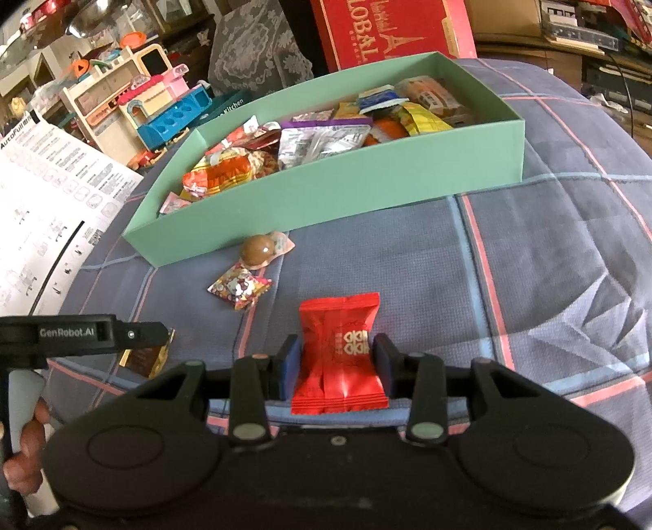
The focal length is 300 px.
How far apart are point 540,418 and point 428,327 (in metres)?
0.116

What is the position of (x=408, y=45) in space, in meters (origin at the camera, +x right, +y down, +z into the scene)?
(0.153, -0.482, 0.510)

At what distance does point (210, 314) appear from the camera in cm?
22.9

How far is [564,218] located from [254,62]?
3.657 feet

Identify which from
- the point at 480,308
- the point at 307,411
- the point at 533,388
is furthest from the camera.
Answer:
the point at 480,308

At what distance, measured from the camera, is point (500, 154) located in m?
0.192

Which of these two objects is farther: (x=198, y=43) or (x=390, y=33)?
(x=198, y=43)

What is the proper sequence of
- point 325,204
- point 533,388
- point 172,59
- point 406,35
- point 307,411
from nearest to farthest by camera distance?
point 533,388, point 307,411, point 325,204, point 406,35, point 172,59

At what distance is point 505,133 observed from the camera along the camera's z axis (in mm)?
178

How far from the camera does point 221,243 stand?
0.887ft

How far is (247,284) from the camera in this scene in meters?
0.220

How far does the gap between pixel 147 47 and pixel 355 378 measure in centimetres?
123.3

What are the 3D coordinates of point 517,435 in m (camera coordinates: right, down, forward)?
(0.037, 0.034, 0.048)

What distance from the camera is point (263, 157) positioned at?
0.291 metres

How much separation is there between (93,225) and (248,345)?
57.4 centimetres

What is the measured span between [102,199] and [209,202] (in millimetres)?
548

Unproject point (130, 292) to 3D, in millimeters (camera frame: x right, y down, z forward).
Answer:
(-241, 26, 292)

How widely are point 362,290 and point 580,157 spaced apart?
0.247 m

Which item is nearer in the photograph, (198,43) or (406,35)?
(406,35)

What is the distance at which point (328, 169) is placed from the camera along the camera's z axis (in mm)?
211

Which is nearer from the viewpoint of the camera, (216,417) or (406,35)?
(216,417)

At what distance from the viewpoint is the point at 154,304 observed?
263mm

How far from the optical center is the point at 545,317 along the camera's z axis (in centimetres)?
14.2
